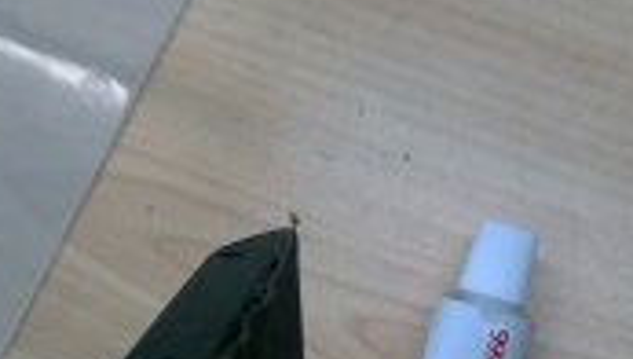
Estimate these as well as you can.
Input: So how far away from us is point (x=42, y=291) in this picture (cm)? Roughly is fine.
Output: Approximately 20 cm.
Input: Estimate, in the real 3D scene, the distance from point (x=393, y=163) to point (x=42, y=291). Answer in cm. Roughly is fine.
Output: Close to 9 cm.
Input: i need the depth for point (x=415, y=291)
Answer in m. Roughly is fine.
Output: 0.18 m from the camera.
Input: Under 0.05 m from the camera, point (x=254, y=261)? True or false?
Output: False
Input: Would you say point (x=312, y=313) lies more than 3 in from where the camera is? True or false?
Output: True
